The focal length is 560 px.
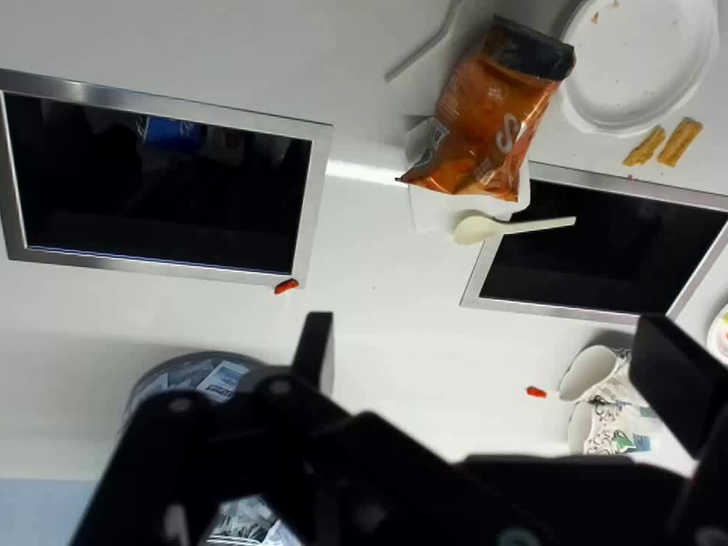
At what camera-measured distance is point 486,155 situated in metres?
0.463

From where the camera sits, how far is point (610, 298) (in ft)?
2.181

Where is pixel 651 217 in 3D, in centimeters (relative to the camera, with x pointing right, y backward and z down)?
(31.4, -60.3, -6.1)

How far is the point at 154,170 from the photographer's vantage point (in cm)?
51.8

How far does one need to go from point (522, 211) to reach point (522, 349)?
0.199m

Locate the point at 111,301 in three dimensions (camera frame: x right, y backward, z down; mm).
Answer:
(-267, -597, 30)

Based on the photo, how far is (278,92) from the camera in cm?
48.5

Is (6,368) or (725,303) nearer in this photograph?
(6,368)

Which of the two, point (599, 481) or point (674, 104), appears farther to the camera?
point (674, 104)

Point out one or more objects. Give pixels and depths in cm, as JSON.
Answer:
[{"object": "cream-white spoon", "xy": [477, 228], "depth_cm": 58.4}]

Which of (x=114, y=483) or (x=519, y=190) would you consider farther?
(x=519, y=190)

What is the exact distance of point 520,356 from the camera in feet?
2.294

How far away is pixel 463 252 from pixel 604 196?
0.519ft

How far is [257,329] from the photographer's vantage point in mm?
637

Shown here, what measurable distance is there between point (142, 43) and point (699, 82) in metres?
0.488

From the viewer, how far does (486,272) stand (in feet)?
2.033

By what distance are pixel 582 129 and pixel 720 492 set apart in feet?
1.645

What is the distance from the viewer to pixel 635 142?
54.7cm
